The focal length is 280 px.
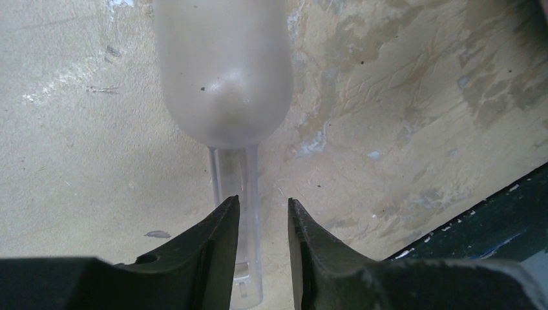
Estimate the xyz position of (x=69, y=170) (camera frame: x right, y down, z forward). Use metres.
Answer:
(-0.108, 0.007, 0.142)

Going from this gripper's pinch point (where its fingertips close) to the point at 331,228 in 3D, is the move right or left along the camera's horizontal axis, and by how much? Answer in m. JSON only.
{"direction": "right", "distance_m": 0.048}

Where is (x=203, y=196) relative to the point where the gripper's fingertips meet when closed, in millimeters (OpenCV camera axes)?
(-38, -1, 21)

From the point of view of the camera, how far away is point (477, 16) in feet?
0.55

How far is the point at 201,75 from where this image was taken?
136 mm

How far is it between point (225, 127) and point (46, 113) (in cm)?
8.3

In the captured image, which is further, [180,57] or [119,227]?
[119,227]

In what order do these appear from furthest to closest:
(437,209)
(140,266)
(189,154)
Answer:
(437,209) → (189,154) → (140,266)

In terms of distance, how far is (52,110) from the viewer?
12.9 centimetres

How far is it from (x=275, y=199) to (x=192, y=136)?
69 mm

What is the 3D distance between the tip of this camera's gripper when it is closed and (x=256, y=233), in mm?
53

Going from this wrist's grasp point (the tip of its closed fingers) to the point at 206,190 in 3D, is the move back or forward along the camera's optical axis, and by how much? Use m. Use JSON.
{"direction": "forward", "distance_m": 0.020}

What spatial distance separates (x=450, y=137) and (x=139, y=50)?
0.21 meters

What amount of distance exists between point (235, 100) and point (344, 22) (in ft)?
0.23

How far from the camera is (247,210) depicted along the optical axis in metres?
0.18

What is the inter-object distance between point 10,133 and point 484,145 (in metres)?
0.30

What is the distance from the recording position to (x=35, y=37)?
0.380ft

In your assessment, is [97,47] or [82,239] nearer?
[97,47]

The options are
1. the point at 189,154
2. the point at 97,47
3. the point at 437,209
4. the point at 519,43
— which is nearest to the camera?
the point at 97,47

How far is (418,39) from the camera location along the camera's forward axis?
6.41 inches

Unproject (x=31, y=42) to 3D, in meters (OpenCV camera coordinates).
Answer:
(-0.104, -0.048, 0.116)

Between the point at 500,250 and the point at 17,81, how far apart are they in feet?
1.29

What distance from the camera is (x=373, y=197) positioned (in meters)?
0.21

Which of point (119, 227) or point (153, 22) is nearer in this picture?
point (153, 22)

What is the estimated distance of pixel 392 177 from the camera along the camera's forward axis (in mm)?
205

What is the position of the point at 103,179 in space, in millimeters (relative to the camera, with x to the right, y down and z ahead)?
(-95, 12, 149)

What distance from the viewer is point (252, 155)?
6.56 inches
